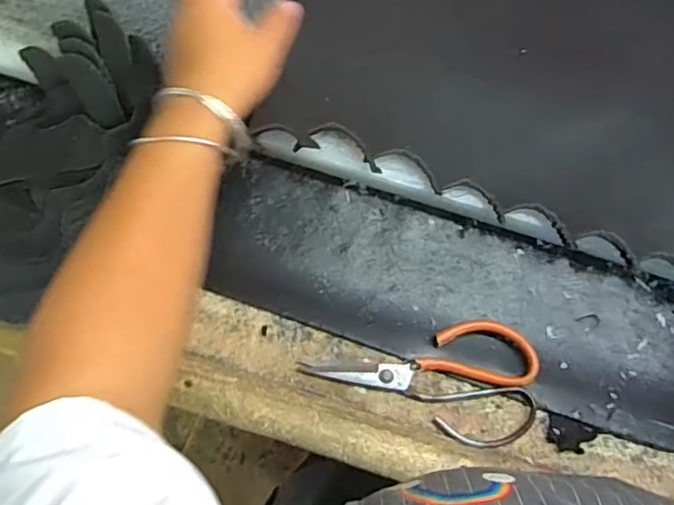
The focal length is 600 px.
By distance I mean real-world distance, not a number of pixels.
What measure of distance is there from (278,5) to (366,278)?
238mm

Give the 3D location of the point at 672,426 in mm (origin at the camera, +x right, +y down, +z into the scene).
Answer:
(278, 144, 493)

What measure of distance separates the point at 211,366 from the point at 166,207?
0.18 m

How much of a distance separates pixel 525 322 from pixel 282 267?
221 millimetres

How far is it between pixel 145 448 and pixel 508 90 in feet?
1.40

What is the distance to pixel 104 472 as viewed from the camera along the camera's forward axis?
269 mm

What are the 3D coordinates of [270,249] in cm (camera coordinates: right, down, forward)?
(-6.0, -0.3, 54.5)

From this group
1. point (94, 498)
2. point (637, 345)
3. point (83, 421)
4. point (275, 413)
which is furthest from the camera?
point (637, 345)

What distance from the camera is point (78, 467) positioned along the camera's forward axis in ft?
0.88

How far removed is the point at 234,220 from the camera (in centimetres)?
55.0

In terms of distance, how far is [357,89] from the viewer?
573 millimetres

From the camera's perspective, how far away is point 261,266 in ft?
1.76

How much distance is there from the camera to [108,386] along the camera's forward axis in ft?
1.10

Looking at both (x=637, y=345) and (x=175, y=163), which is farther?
(x=637, y=345)

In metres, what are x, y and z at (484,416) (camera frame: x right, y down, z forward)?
(0.124, 0.138, 0.501)

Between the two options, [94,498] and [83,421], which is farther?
[83,421]

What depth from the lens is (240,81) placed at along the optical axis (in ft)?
1.30

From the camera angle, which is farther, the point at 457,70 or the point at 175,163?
the point at 457,70

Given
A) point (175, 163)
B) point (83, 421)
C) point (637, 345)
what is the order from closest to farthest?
1. point (83, 421)
2. point (175, 163)
3. point (637, 345)

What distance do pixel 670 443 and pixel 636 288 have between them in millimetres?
131

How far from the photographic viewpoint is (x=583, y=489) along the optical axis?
321 millimetres

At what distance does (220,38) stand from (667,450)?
1.543 feet

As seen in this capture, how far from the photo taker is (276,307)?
1.713 feet
